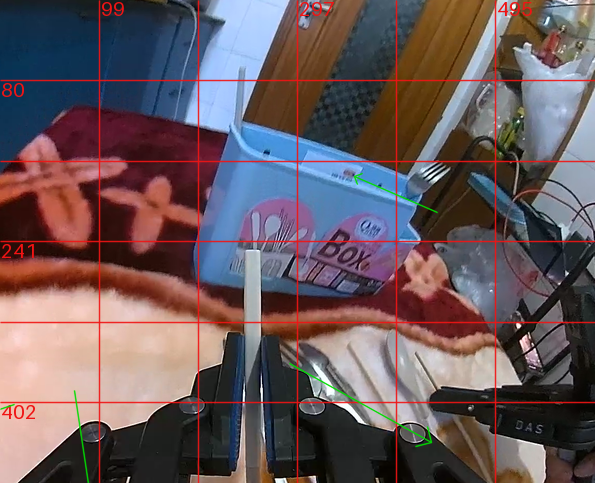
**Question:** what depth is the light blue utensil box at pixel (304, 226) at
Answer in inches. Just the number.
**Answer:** 8.6

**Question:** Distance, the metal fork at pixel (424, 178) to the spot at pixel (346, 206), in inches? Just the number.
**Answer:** 5.2

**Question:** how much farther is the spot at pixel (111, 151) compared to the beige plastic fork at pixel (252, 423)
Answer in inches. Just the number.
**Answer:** 8.0

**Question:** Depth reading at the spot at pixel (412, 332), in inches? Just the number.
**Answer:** 11.4

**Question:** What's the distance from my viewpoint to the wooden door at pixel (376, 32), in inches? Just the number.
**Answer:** 46.5

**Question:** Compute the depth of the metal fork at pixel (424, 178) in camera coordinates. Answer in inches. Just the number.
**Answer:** 11.8

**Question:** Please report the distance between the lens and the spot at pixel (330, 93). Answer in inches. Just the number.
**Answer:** 53.1

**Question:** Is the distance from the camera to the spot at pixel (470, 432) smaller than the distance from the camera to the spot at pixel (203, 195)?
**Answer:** Yes.

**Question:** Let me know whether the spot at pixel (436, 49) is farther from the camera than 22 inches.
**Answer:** Yes.

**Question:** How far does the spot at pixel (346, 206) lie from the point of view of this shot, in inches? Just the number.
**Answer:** 8.6

